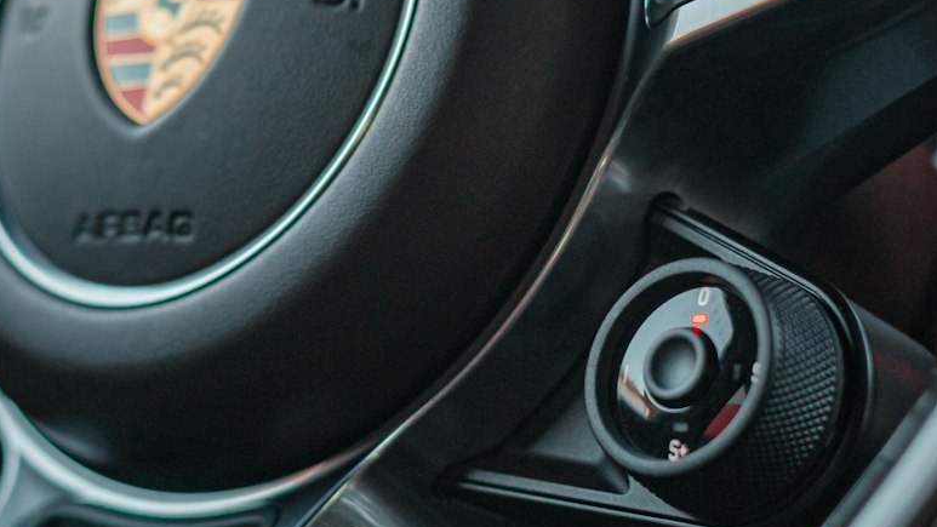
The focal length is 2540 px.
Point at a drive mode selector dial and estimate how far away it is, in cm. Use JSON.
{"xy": [718, 388], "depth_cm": 33.6}
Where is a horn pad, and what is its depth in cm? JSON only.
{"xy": [291, 80], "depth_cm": 38.9}
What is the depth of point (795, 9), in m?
0.35
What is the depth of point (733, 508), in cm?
33.8
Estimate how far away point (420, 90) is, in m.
0.37
